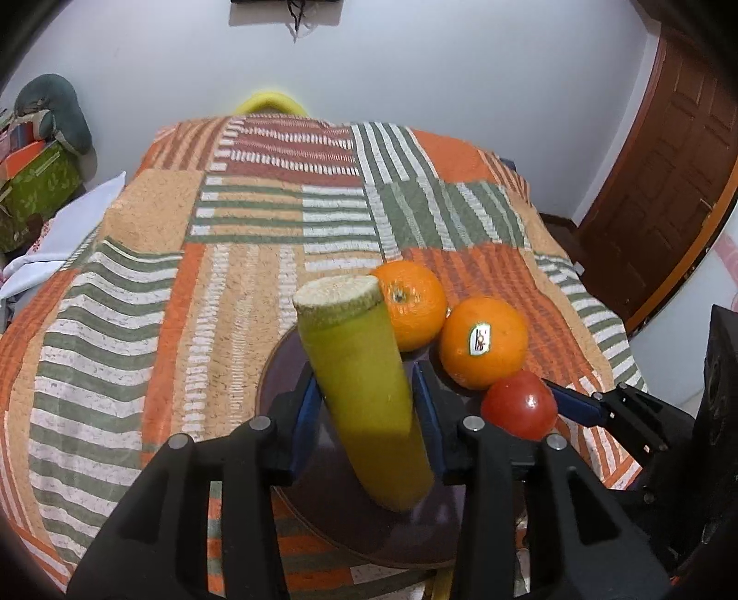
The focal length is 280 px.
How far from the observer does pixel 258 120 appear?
356mm

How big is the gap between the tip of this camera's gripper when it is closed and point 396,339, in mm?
49

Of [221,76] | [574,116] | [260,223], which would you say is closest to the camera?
[260,223]

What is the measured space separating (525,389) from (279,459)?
0.14 m

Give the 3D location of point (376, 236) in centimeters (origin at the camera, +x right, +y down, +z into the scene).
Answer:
(0.6, -6.4, 29.3)

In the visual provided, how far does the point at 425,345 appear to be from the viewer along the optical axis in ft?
0.62

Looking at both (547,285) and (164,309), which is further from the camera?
(547,285)

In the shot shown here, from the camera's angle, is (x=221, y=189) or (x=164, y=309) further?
(x=221, y=189)

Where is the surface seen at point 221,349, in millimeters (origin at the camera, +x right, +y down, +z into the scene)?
(-102, 35, 173)

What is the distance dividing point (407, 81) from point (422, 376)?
122.0cm

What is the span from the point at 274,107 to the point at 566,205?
76.99 inches

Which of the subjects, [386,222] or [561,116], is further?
[561,116]

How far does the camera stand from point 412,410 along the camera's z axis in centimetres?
10.5

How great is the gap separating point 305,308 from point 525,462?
0.08 meters

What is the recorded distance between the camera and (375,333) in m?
0.10

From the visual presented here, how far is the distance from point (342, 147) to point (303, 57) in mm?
793

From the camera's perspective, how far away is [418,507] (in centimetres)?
12.3

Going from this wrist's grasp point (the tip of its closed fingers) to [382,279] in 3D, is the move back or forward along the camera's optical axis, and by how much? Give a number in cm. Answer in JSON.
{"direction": "forward", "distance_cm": 5.4}

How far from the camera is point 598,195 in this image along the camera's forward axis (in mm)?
1425

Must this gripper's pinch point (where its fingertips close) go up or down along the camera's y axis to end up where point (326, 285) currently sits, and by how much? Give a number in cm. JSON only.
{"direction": "up", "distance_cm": 3.9}

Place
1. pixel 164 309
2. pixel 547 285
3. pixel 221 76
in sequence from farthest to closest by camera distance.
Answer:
pixel 221 76, pixel 547 285, pixel 164 309

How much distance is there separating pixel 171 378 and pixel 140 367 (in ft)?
0.10

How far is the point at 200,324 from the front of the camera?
17.9 cm

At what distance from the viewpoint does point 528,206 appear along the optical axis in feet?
1.38

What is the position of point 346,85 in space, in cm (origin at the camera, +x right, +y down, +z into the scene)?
(-9.5, -83.6, 88.5)

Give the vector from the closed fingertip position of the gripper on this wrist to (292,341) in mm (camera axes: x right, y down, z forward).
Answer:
(-48, -7, 40)

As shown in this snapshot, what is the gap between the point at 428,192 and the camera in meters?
0.34
